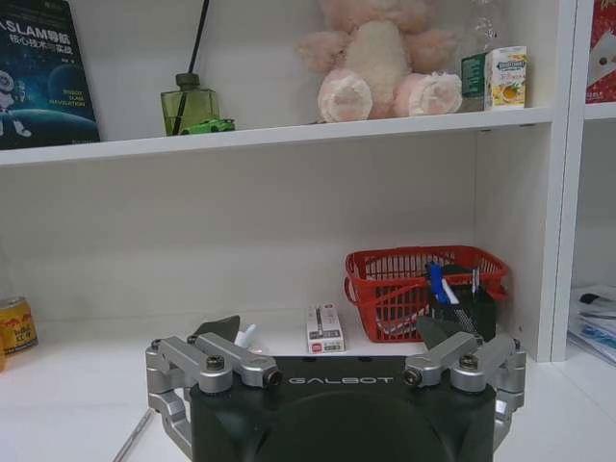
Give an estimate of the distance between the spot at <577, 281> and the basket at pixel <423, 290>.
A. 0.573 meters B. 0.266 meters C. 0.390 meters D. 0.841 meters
C.
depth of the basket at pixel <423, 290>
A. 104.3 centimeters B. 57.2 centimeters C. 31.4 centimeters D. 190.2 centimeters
B.
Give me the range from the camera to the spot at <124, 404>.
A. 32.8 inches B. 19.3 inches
B.
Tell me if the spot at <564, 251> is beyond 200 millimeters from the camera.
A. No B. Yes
B.
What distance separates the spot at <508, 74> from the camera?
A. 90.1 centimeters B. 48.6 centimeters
B.
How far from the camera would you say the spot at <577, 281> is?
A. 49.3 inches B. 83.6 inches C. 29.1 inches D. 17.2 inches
C.
